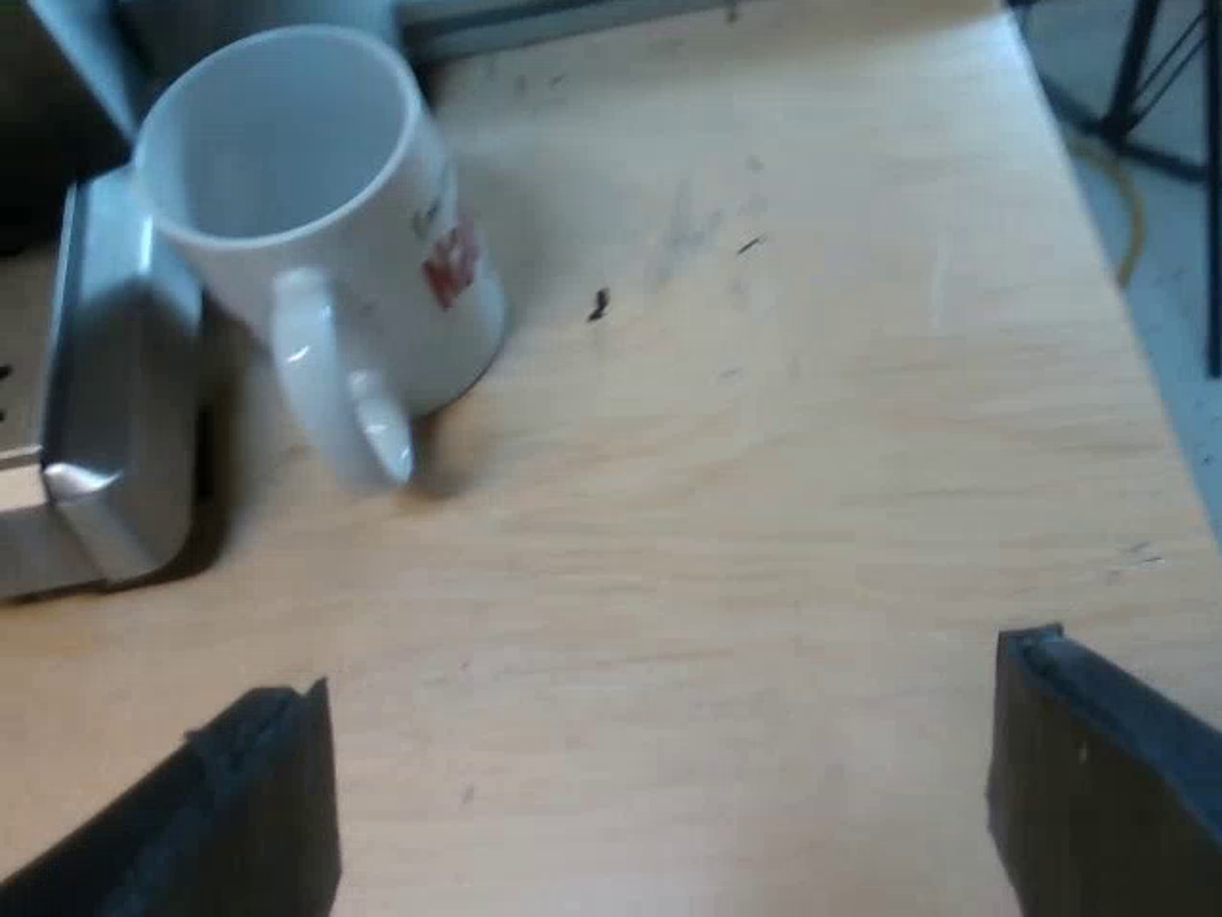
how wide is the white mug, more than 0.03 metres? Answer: yes
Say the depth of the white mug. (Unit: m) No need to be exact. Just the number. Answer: 0.30
